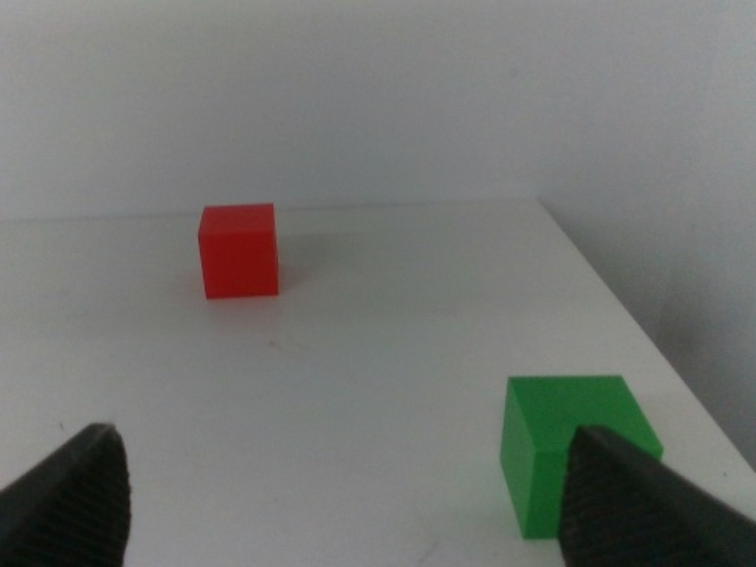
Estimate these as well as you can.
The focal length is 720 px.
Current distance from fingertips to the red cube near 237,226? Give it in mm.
388 millimeters
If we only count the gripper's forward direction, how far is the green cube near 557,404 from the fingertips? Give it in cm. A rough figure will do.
17 centimeters
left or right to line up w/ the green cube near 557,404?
right
